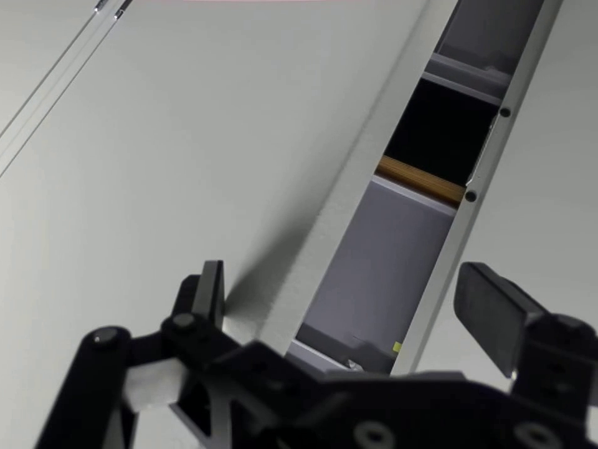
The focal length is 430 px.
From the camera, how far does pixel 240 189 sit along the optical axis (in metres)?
0.611

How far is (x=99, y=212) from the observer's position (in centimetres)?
58.4

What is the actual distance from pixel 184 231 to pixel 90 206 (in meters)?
0.144

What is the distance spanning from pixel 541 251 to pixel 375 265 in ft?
0.677

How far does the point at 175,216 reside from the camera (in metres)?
0.588

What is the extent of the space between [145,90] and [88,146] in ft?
0.406

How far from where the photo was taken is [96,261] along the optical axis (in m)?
0.561

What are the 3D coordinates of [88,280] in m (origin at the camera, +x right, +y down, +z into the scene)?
(-0.285, 0.077, 0.552)

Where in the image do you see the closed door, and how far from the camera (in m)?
(597,155), 0.628 m

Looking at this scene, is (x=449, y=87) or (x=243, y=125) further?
(x=449, y=87)

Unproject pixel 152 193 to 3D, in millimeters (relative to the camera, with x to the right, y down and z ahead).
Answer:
(-212, -45, 596)

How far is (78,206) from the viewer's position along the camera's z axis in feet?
1.918

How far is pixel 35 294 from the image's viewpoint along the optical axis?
0.543m

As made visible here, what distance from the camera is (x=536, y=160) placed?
0.629 meters

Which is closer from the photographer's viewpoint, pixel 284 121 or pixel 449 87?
pixel 284 121

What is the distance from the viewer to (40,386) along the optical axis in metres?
0.507

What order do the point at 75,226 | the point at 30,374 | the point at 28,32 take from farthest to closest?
the point at 28,32, the point at 75,226, the point at 30,374

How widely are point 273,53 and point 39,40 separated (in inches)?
15.46
